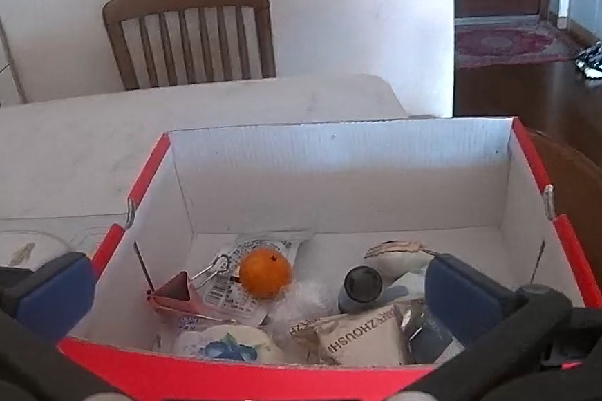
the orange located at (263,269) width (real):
3.5 centimetres
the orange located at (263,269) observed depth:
35.0 centimetres
